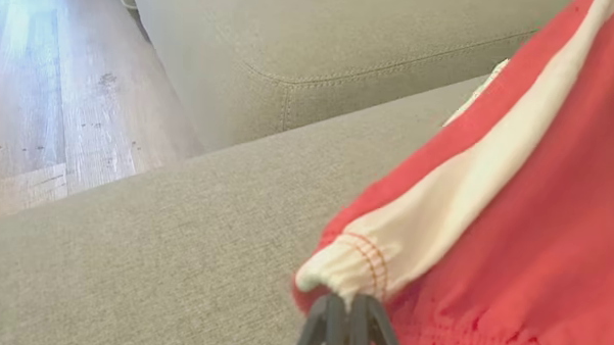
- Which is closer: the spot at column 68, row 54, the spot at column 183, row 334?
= spot at column 183, row 334
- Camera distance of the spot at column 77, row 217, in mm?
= 292
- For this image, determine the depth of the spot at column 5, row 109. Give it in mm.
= 1350
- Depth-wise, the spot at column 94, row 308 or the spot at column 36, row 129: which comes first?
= spot at column 94, row 308
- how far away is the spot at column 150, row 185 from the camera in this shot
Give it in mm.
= 314
